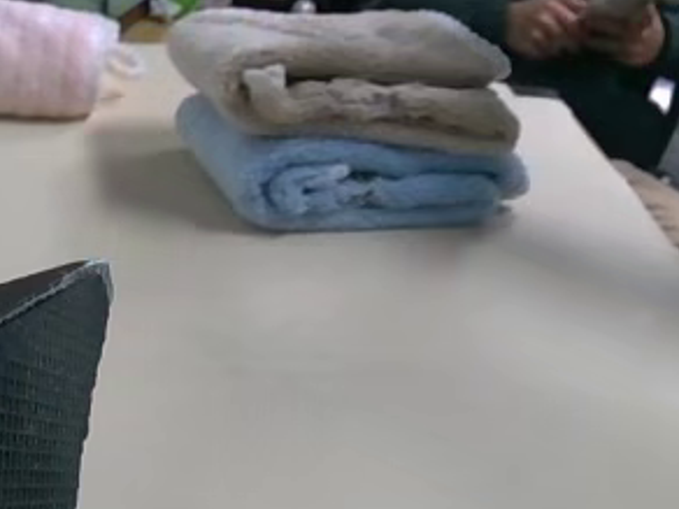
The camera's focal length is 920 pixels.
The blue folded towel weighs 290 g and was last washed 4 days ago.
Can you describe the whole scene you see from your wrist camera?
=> A pale table holds a stack of two folded fluffy cloths, one beige and one blue, with a pink fluffy item off to the left. Behind the table, a person in dark clothing is partly visible with their hands around an object. A dark, textured piece, likely part of your gripper, shows at the left edge.
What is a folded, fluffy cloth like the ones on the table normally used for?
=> A towel like that is normally used for drying things or wiping them.
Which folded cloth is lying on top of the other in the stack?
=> The beige folded cloth is on top of the blue one.
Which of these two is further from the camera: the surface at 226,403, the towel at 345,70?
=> the towel at 345,70
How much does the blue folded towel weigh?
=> 290 g
